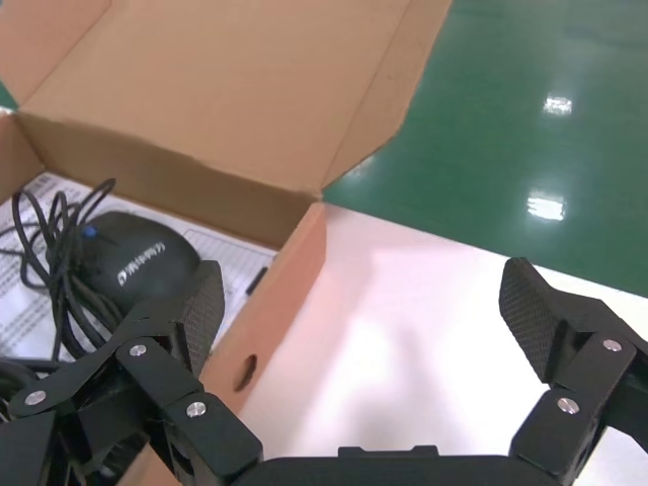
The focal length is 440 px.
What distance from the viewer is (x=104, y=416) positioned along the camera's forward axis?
0.094 meters

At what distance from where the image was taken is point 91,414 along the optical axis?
0.092 metres

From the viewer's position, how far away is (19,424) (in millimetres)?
80

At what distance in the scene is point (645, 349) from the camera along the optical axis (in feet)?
0.317

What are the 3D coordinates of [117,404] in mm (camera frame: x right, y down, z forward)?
(-44, 35, 96)

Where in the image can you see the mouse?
(140, 265)

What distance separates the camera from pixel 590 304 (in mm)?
115

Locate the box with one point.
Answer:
(282, 294)

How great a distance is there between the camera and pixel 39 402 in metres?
0.086

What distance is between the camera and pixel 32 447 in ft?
0.247

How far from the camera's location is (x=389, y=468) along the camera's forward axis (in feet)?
0.218
